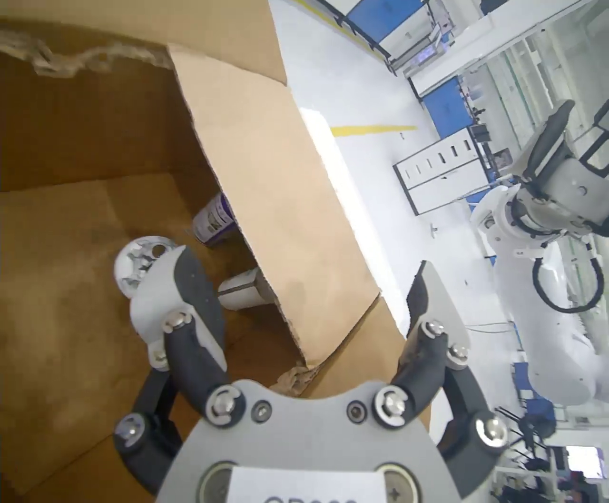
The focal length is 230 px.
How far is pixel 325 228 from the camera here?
8.41 inches

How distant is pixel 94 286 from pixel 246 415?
215mm

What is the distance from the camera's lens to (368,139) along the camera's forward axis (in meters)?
2.40

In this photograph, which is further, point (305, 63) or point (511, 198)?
point (305, 63)

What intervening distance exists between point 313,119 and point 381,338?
52.6cm

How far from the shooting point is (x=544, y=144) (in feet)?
0.52

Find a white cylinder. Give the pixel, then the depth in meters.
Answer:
[241, 292], 0.234 meters

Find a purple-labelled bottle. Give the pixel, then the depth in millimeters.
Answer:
(214,222), 244 millimeters

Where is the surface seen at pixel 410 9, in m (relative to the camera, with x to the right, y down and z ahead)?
(1.420, -3.389, 2.881)

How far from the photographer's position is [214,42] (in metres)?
0.15

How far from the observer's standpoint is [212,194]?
298mm

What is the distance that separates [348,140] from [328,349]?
7.340 feet

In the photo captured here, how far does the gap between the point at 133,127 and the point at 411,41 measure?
5.26m

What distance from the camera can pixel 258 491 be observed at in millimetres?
47

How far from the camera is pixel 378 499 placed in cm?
4.1

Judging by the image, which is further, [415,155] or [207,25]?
[415,155]

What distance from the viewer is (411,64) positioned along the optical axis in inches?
161.02

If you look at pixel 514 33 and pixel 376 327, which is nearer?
pixel 376 327

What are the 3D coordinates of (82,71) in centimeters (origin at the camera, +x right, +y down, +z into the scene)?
(-13.0, -10.4, 11.6)
